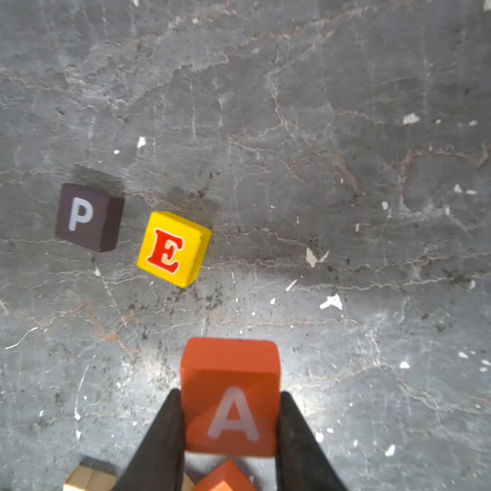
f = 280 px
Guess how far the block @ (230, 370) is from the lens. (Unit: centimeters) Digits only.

7.9

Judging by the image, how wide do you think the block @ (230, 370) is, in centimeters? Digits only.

2.9

